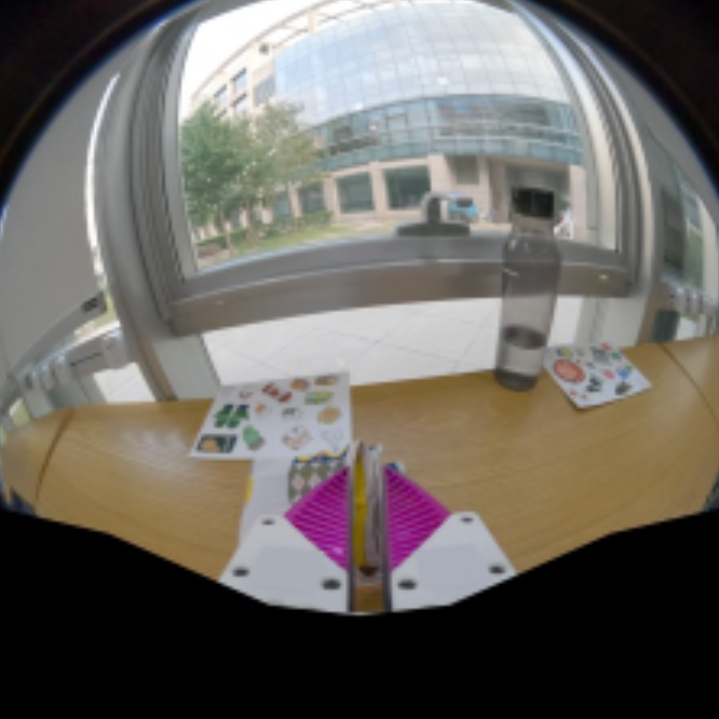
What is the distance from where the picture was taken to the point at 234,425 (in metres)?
0.341

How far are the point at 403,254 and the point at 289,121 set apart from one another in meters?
0.274

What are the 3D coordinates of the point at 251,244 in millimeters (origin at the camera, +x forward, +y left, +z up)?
(395, 170, 180)

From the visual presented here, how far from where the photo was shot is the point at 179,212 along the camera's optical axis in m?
0.343

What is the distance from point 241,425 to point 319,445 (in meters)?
0.116

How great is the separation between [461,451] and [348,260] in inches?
11.30

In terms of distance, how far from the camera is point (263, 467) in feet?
0.863

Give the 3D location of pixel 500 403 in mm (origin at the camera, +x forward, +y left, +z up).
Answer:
(320, -175, -54)

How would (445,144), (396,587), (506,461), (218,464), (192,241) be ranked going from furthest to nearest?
(192,241)
(445,144)
(218,464)
(506,461)
(396,587)

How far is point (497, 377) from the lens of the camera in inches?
13.79

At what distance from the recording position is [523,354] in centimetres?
30.6

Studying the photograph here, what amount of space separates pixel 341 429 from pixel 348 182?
0.335 metres

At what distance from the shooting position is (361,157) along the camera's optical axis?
12.97 inches

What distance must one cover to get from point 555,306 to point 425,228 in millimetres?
210

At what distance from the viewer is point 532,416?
11.45 inches

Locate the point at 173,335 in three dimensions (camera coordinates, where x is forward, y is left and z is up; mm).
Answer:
(418, 327, 42)

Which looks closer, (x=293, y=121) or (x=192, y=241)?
(x=293, y=121)

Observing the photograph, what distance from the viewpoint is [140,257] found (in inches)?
12.74

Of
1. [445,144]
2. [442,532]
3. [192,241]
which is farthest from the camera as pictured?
[192,241]

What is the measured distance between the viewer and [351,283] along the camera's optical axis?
389mm

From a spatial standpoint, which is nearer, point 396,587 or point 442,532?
point 396,587

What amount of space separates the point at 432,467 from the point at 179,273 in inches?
17.79

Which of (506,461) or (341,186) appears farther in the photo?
(341,186)
